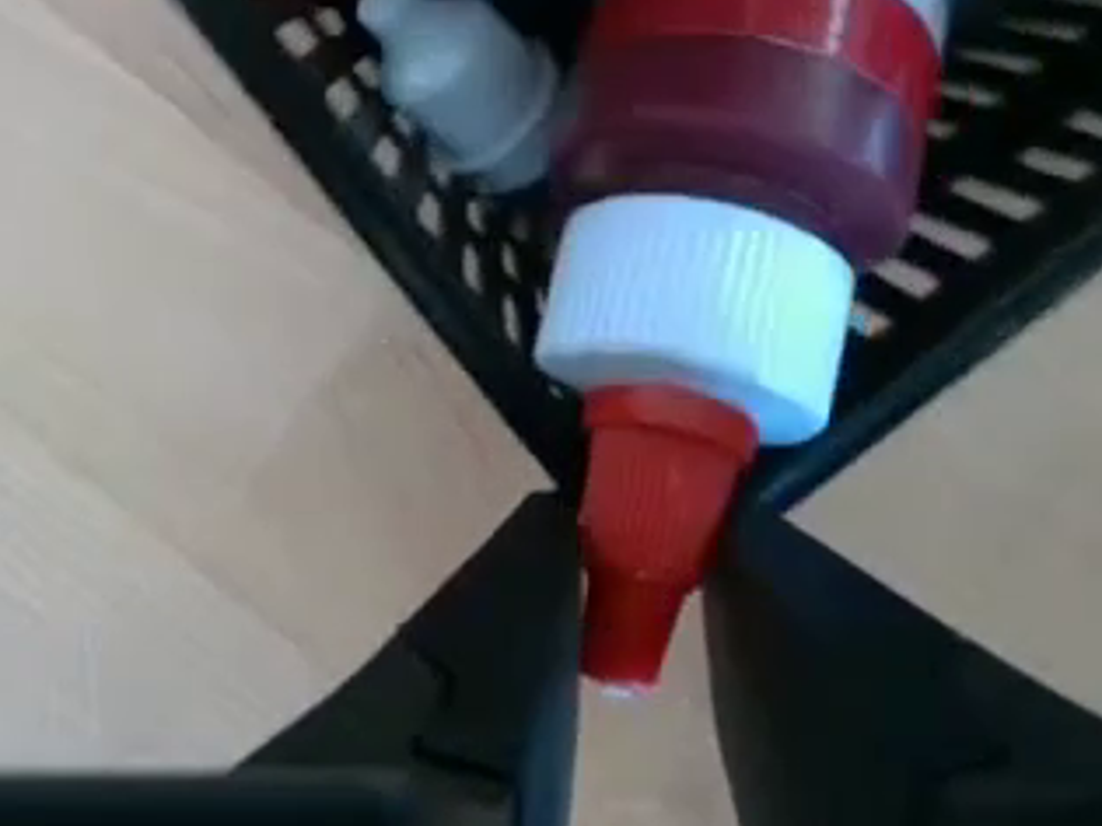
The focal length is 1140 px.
Tell me how wide the white cap at (x=701, y=292) is. Answer: Just about 0.016m.
What distance separates the red squeeze bottle at (x=753, y=78) from the white cap at (x=701, y=292)? Answer: It comes to 0.018m.
Need the white cap at (x=701, y=292)'s length. Answer: It's 0.026m long.
